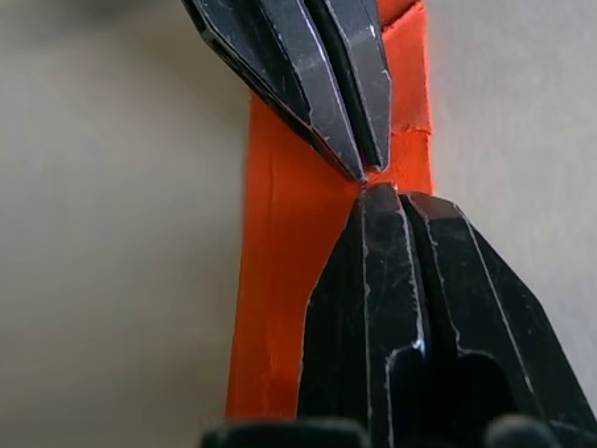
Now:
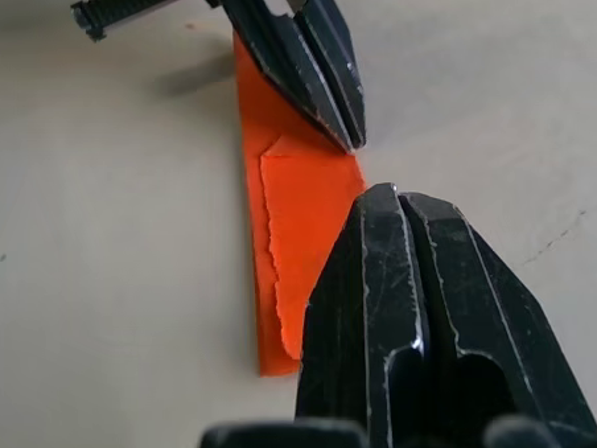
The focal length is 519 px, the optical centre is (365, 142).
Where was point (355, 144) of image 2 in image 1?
moved
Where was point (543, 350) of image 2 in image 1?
on the gripper
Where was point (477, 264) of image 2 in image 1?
on the gripper
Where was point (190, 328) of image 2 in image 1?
[109, 425]
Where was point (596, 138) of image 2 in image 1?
out of view
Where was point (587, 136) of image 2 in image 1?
out of view
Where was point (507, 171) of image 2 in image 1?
out of view
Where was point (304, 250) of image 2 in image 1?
hidden
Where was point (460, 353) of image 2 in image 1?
on the gripper
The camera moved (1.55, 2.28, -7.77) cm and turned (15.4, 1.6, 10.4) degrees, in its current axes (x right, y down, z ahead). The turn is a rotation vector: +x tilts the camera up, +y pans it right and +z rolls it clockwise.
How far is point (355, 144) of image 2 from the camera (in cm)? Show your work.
Same point in image 1: it moved, so can't triangulate
Estimated depth ≈ 18.4 cm
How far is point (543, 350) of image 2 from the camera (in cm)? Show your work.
Same point in image 1: it moves with the camera, so can't triangulate
Estimated depth ≈ 6.1 cm
